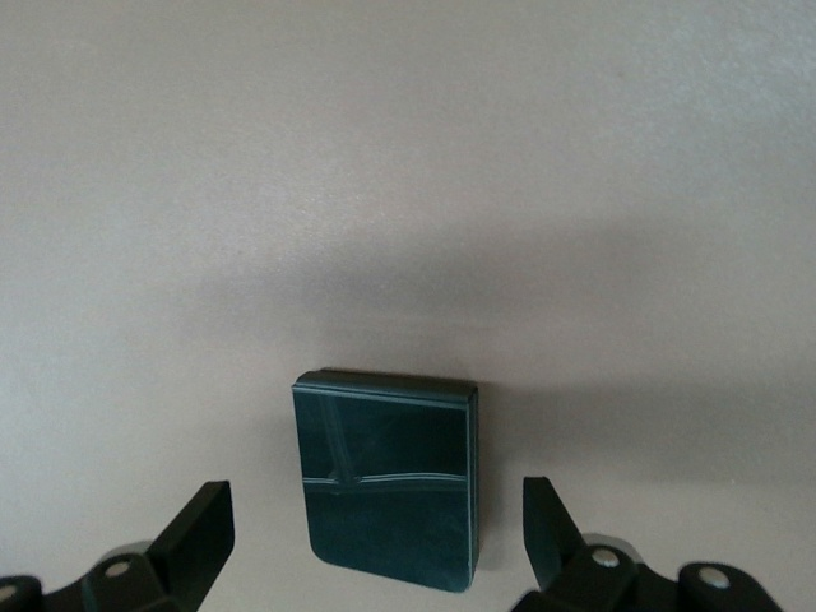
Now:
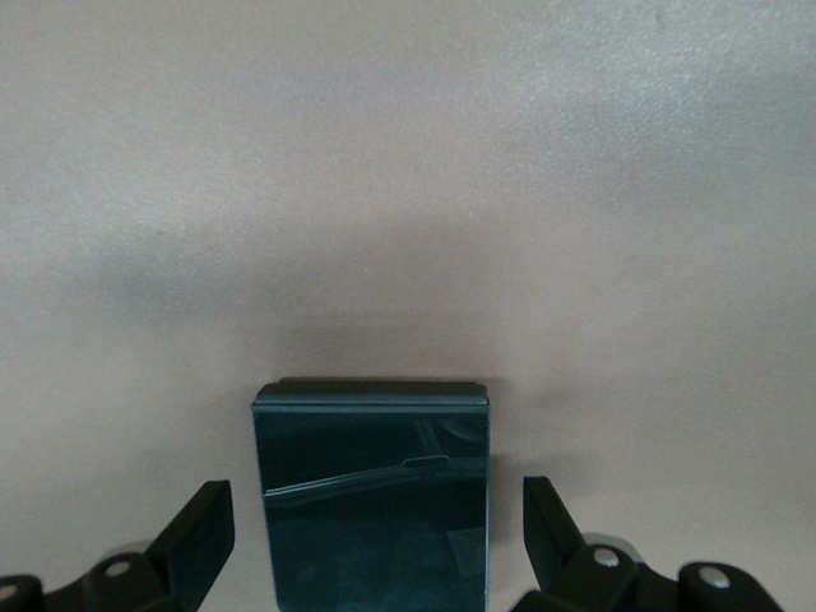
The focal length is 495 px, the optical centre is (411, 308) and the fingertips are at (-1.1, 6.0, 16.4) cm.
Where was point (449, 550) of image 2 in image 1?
[439, 524]
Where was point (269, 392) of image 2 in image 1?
[306, 377]
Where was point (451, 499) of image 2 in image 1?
[440, 480]
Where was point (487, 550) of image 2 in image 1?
[470, 529]
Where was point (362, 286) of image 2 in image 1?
[382, 297]
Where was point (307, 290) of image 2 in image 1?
[342, 298]
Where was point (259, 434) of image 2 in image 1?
[297, 410]
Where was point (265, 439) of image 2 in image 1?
[302, 415]
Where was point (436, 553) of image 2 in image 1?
[429, 525]
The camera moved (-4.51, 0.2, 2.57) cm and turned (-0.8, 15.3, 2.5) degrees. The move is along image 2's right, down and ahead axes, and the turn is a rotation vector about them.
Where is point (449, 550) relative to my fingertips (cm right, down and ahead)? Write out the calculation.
Match in image 1: (439, 524)
Lens distortion: small
Corrected for the turn = (439, 524) rotated by (0.8, -15.3, -2.5) degrees = (315, 521)
Shift in x = 315 - 449 = -134 px
Pixels from centre = 315 - 411 = -96 px
Depth = (focal length * move right - pixels from centre * move ahead) / shift = (495 * (-4.51) - (-96) * 2.57) / (-134) = (-2232.45 - (-246.72)) / (-134) = -1985.73 / (-134) = 14.8 cm
Right of the camera = (x - centre x) * depth / focal length = (449 - 411) * 14.8 / 495 = 1.1 cm
Down from the camera = (y - centre y) * depth / focal length = (550 - 308) * 14.8 / 495 = 7.2 cm
Offset = (right, down, depth) - fingertips = (1.1, 7.2, 14.8) - (-1.1, 6.0, 16.4) = (2.2, 1.2, -1.6) cm
If I closed now, would that point be between the fingertips? maybe
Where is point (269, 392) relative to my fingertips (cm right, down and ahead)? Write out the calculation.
Match in image 1: (306, 377)
Lens distortion: small
Corrected for the turn = (306, 377) rotated by (0.8, -15.3, -2.5) degrees = (160, 384)
Shift in x = 160 - 269 = -109 px
Pixels from centre = 160 - 411 = -251 px
Depth = (focal length * move right - pixels from centre * move ahead) / shift = (495 * (-4.51) - (-251) * 2.57) / (-109) = (-2232.45 - (-645.07)) / (-109) = -1587.38 / (-109) = 14.6 cm
Right of the camera = (x - centre x) * depth / focal length = (269 - 411) * 14.6 / 495 = -4.2 cm
Down from the camera = (y - centre y) * depth / focal length = (392 - 308) * 14.6 / 495 = 2.5 cm
Offset = (right, down, depth) - fingertips = (-4.2, 2.5, 14.6) - (-1.1, 6.0, 16.4) = (-3.1, -3.5, -1.8) cm
If I closed now, would that point be between the fingertips? no
